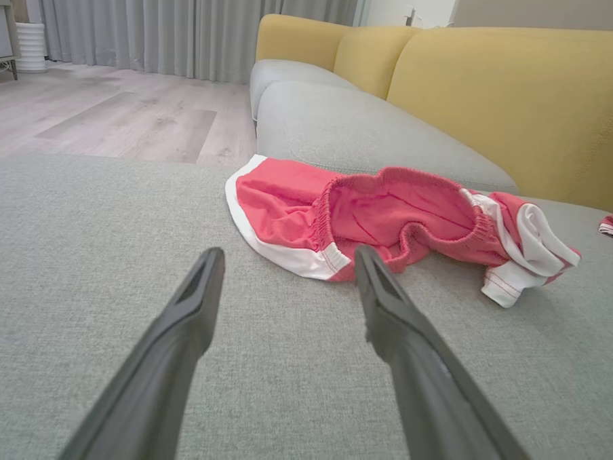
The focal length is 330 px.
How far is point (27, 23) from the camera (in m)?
2.449
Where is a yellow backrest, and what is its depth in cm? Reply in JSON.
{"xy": [584, 106], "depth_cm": 65.4}
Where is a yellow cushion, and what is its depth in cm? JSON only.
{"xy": [370, 47], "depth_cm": 188.8}
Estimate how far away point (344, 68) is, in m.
2.366
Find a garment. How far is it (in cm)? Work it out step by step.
Position in the image: (310, 211)
Edge pixels: (228, 203), (580, 256)
Apparent size = √((580 − 228)² + (256 − 203)²) = 356 px
Actual size ≈ 29.4 cm
Depth = focal length × actual size / apparent size = 330 × 29.4 / 356 = 27.3 cm
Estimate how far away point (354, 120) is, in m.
0.884
